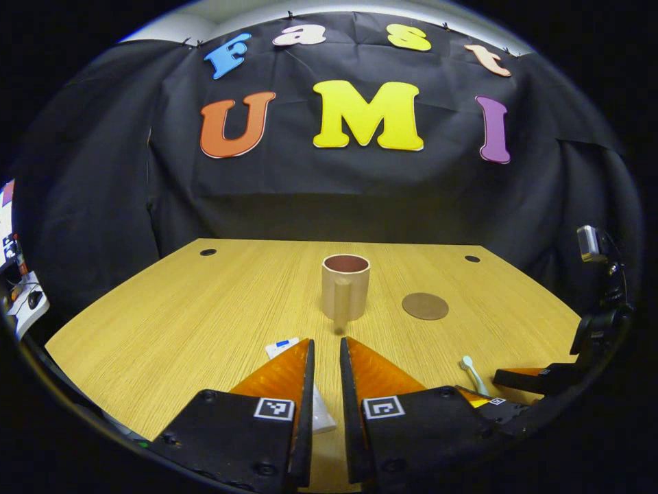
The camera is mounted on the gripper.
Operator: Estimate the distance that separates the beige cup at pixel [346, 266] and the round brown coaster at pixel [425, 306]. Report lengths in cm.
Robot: 16.1
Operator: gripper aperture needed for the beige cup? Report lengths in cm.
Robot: 6.3
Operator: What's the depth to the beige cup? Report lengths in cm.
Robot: 34.4
